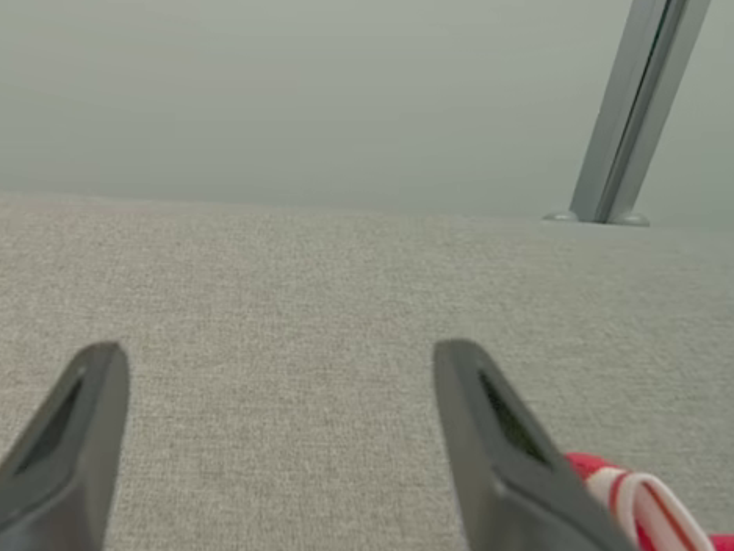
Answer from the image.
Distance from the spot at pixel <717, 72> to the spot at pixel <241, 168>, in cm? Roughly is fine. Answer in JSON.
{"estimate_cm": 44}
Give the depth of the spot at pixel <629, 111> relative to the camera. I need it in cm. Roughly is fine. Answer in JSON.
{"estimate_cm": 73}
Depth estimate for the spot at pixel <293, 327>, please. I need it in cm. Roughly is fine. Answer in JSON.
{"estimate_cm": 30}
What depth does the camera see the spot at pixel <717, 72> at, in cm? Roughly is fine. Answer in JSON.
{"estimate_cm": 72}
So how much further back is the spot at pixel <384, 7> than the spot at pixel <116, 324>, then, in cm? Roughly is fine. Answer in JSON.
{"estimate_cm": 36}
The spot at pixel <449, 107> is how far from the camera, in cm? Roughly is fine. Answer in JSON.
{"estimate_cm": 71}
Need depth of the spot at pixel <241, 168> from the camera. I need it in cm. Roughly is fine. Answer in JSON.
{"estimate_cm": 71}
